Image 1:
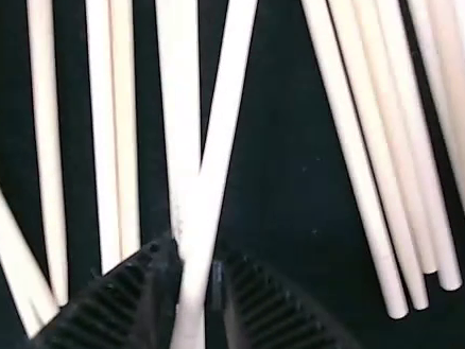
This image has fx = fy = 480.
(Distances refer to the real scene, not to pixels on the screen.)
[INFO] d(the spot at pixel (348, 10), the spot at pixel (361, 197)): 52 millimeters
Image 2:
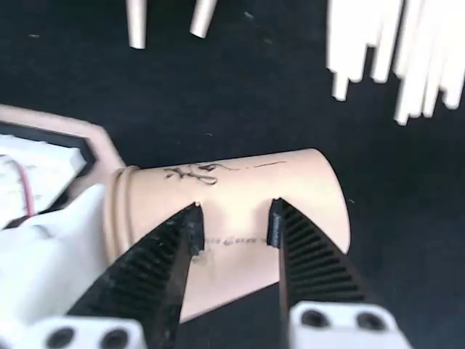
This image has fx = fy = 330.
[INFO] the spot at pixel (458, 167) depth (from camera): 175 millimeters
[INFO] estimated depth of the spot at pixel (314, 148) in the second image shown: 167 millimeters
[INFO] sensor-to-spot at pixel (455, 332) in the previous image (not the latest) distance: 165 millimeters
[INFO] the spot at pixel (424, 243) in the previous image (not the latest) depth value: 148 millimeters
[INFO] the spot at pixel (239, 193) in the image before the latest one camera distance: 142 millimeters
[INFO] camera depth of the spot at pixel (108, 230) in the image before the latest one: 138 millimeters
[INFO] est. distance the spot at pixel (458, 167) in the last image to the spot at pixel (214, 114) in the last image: 132 millimeters
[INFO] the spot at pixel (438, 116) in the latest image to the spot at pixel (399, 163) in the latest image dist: 29 millimeters
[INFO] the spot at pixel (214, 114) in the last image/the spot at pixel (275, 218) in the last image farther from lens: The spot at pixel (214, 114) in the last image
